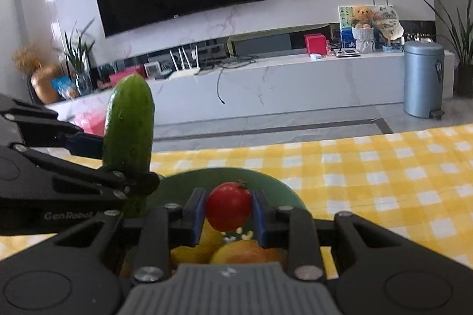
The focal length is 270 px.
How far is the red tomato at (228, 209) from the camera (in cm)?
13.8
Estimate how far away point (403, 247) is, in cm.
6.0
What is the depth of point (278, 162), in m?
0.43
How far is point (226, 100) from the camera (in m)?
1.71
